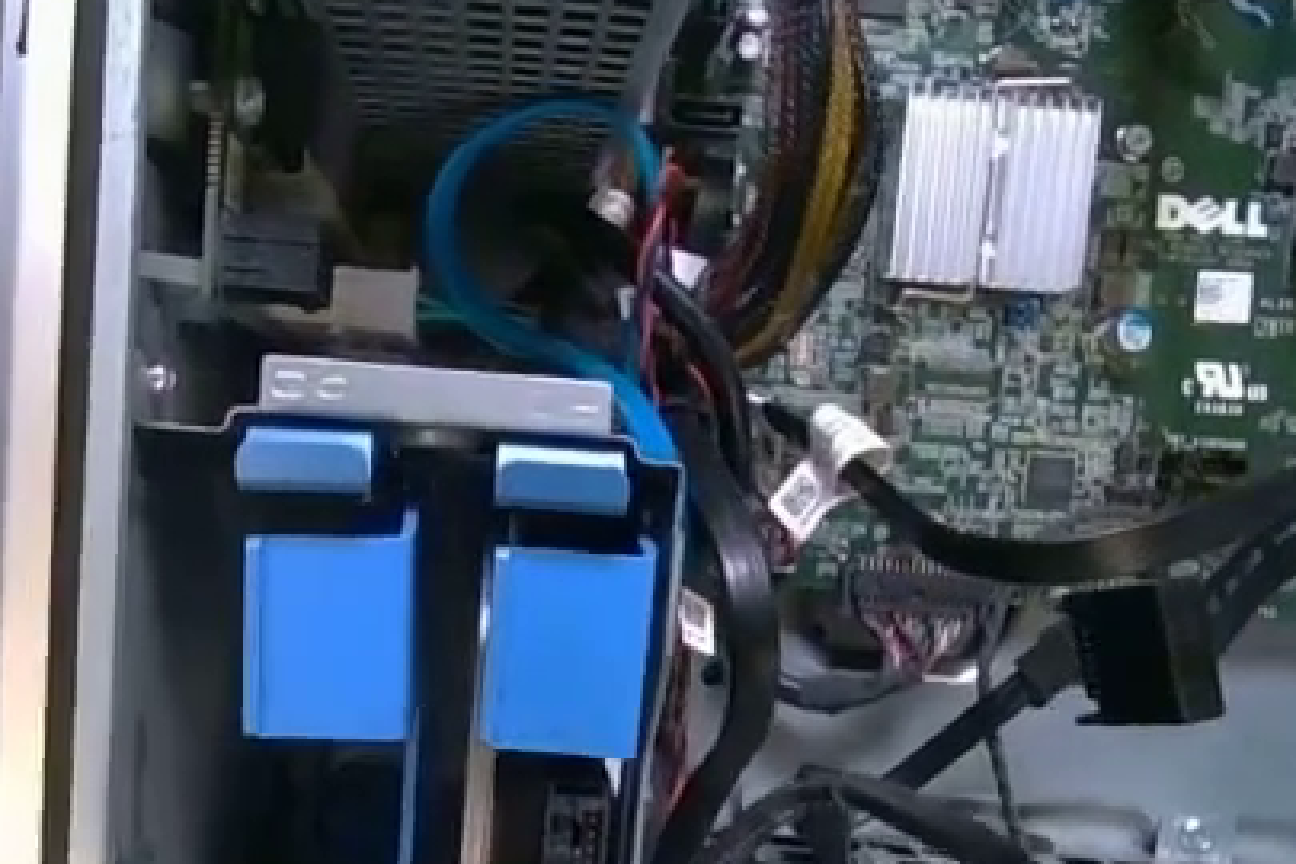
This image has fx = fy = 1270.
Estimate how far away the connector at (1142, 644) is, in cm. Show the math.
True size ≈ 1.4 cm
Opposite edges: (1134, 583), (1154, 726)
Size in pixels = sqrt((1154 - 1134)^2 + (726 - 583)^2) = 144 px
Distance = focal length * true size / size in pixels = 1270 * 1.4 / 144 = 12.3 cm
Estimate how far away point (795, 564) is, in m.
0.29
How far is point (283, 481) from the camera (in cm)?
15.4
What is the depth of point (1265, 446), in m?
0.29
